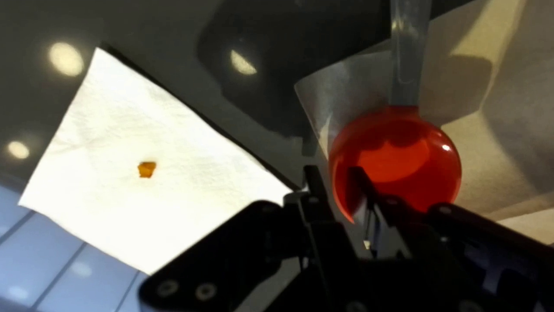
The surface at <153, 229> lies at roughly 242 millimeters from the camera.
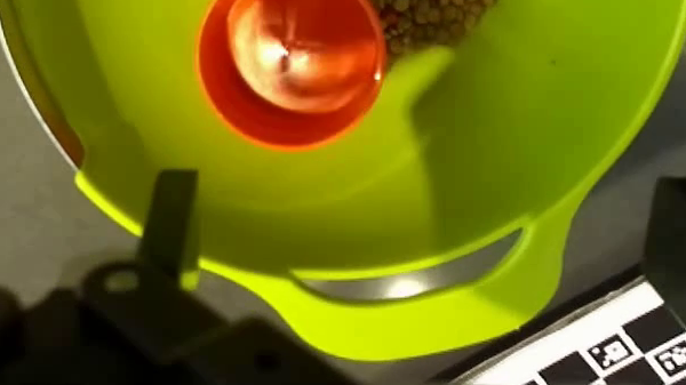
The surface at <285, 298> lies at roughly 268 millimeters from the camera.
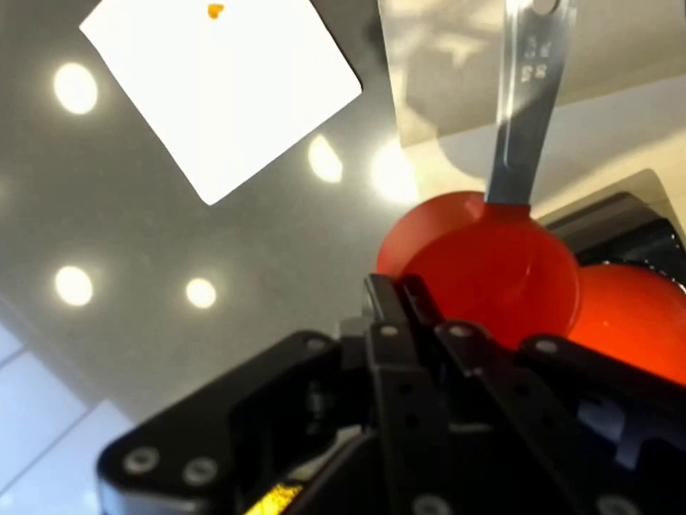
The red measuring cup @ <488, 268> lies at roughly 171 millimeters from the camera.
